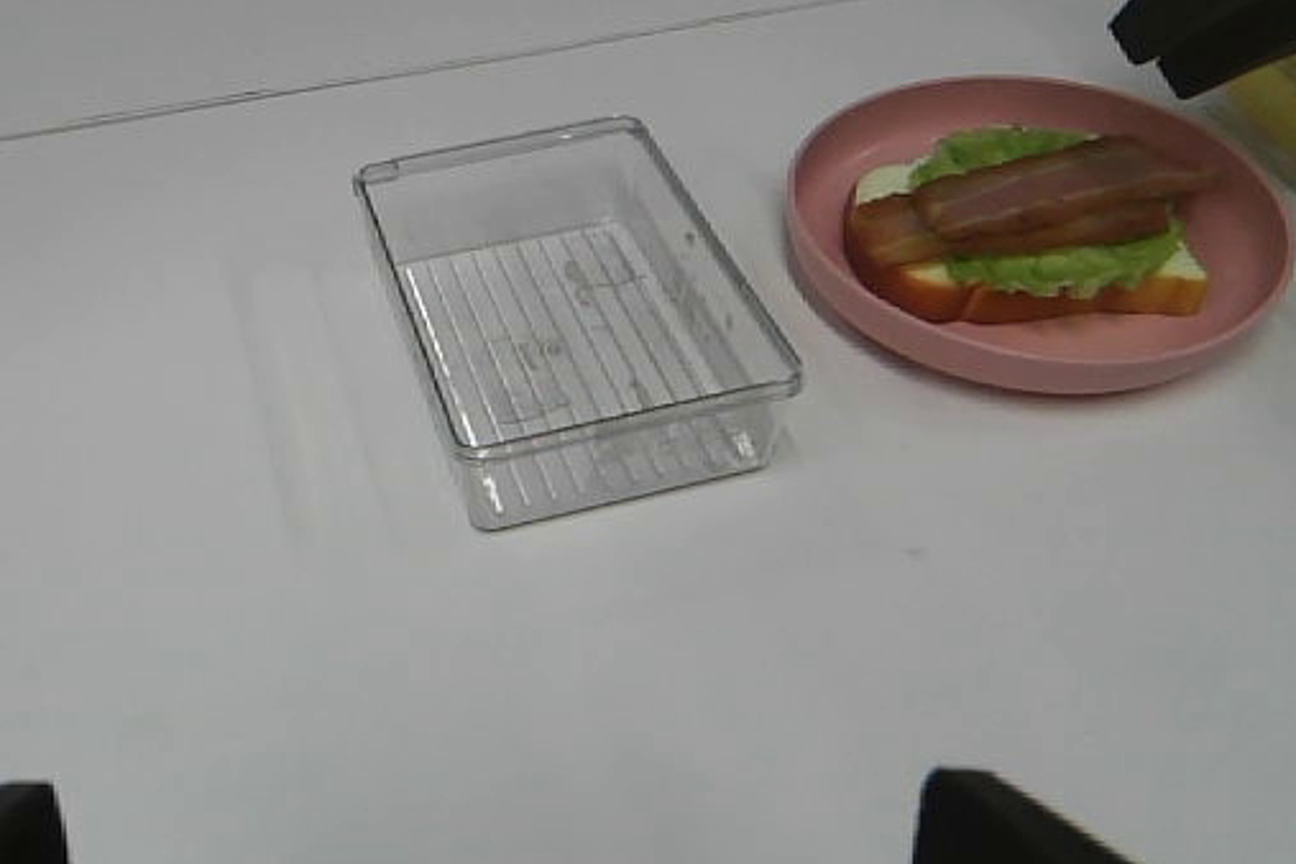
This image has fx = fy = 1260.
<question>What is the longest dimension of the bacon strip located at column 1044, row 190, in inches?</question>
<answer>Approximately 4.4 in</answer>
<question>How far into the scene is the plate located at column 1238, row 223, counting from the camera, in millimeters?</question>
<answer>Approximately 557 mm</answer>
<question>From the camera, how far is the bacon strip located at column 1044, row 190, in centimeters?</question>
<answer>Approximately 53.8 cm</answer>
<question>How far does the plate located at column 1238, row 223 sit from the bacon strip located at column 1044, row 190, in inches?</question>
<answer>Approximately 3.8 in</answer>
